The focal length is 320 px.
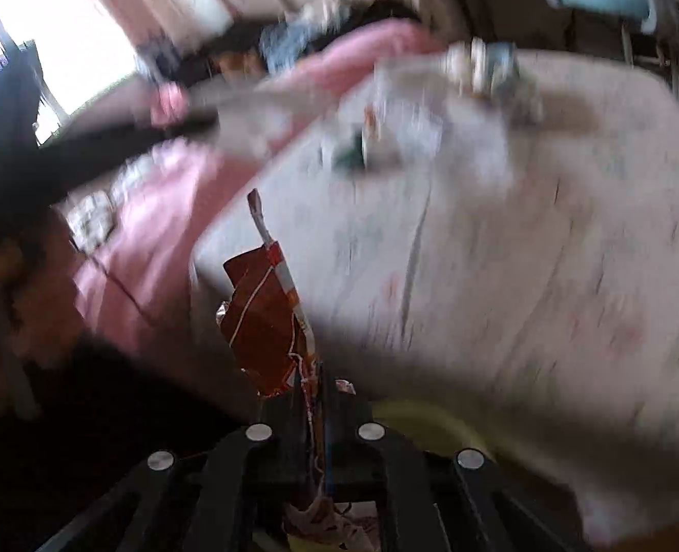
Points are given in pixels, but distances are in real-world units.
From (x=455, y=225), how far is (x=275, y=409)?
5.87 inches

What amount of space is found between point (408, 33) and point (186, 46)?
52.66 inches

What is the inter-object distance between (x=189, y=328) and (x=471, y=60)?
42.4 cm

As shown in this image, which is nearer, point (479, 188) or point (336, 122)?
point (479, 188)

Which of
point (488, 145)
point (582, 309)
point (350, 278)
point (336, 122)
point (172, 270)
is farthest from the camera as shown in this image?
point (336, 122)

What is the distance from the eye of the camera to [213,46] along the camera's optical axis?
3.401ft

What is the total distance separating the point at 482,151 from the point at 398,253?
0.404 ft

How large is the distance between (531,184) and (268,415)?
20.6 centimetres

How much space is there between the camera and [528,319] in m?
0.126

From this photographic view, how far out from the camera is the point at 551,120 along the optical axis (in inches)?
8.50

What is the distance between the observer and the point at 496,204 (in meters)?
0.180

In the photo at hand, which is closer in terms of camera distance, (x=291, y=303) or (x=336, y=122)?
(x=291, y=303)

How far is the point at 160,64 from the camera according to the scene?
3.532 feet

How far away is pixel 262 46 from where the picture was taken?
89.6 cm

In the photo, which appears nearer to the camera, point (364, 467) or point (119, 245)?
point (364, 467)

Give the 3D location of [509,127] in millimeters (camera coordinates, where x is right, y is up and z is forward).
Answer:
(144, 126, 216)

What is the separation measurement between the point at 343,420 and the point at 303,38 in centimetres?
102.6

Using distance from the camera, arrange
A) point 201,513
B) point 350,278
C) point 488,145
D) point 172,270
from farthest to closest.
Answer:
point 172,270 → point 488,145 → point 350,278 → point 201,513

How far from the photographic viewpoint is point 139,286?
1.000 feet

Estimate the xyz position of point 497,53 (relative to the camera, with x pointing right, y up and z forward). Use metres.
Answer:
(0.155, 0.214, 0.217)

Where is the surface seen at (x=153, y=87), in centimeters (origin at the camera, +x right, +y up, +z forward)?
(-84.2, 90.8, 109.4)

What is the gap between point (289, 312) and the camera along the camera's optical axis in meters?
0.122

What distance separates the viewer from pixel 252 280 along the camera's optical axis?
0.125 metres
